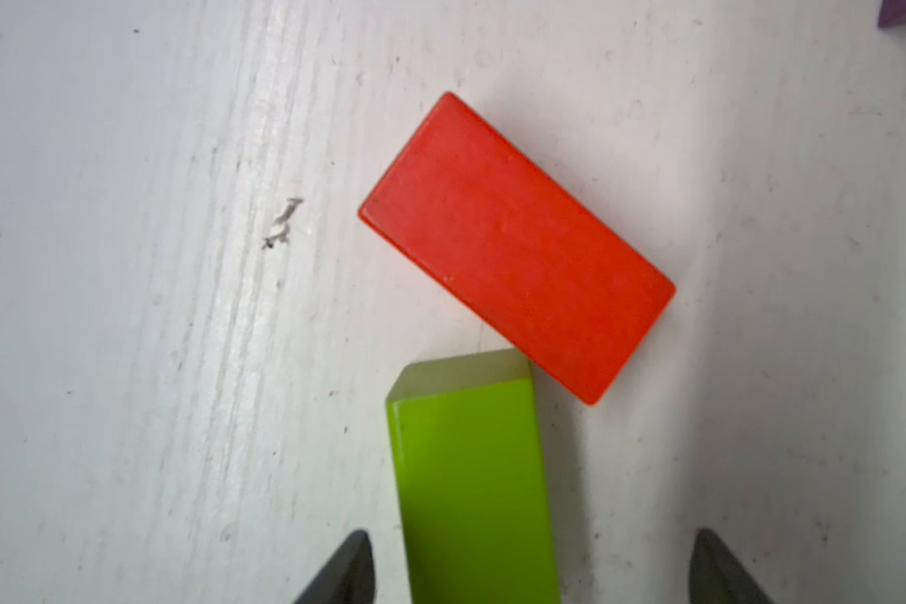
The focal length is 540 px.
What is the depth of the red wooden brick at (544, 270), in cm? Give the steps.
Real size ≈ 5.9 cm
Edge pixels: (401, 151), (636, 346)
Apparent size = √((636 − 401)² + (346 − 151)²) = 305 px
Distance = focal length × real size ÷ apparent size = 540 × 5.9 ÷ 305 = 10.4 cm
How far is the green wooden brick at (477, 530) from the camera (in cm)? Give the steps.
Real size ≈ 2.9 cm
Edge pixels: (404, 540), (550, 522)
Apparent size = √((550 − 404)² + (540 − 522)²) = 147 px
Distance = focal length × real size ÷ apparent size = 540 × 2.9 ÷ 147 = 10.7 cm
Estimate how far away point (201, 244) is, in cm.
12.8
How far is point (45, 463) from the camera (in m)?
0.126
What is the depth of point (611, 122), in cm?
13.6
